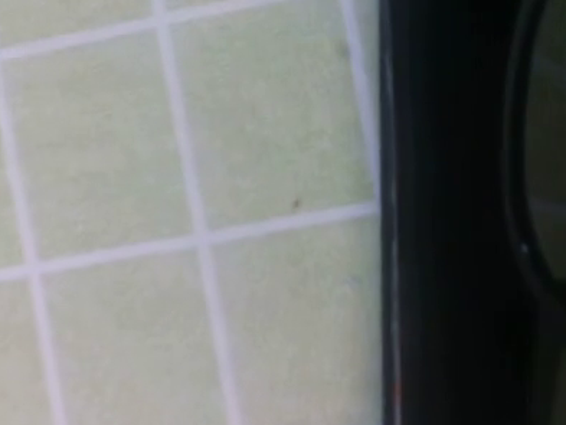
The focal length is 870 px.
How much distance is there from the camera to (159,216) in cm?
22.0

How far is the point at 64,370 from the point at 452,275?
0.10 meters

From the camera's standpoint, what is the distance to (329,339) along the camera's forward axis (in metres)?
0.21

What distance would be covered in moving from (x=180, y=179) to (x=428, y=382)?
0.255ft

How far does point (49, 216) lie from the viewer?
22.5 centimetres

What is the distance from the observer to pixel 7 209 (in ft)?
0.74

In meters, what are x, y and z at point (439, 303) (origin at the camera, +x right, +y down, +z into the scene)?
(0.036, 0.021, 0.199)

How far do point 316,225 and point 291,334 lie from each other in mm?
28

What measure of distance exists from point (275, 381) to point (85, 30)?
10.0 centimetres

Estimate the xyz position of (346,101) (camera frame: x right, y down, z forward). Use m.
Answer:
(0.015, -0.027, 0.211)

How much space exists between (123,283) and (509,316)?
0.10 metres

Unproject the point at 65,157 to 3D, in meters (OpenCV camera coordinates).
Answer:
(-0.055, -0.014, 0.224)

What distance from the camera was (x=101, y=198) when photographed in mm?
222

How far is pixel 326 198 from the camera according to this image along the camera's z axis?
21.4 cm

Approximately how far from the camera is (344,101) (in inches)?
8.32

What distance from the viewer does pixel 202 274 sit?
21.9 centimetres

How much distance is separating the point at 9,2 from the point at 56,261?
2.66 inches

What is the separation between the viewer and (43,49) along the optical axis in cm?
22.4
